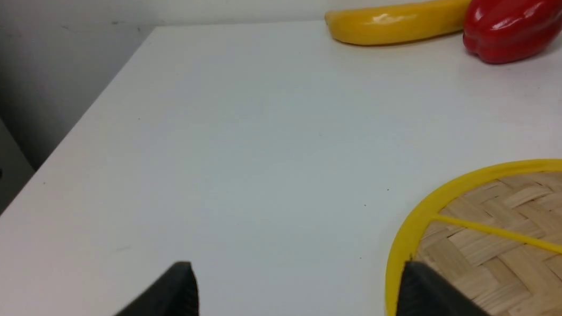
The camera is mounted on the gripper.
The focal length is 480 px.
the spot at pixel (537, 102) depth:
38.8 cm
the spot at pixel (451, 247) depth:
26.5 cm
the spot at pixel (9, 276) depth:
30.3 cm
the spot at pixel (369, 22) depth:
47.9 cm
the spot at pixel (486, 175) depth:
31.1 cm
the spot at pixel (71, 141) depth:
41.6 cm
measured depth of the spot at pixel (347, 69):
46.3 cm
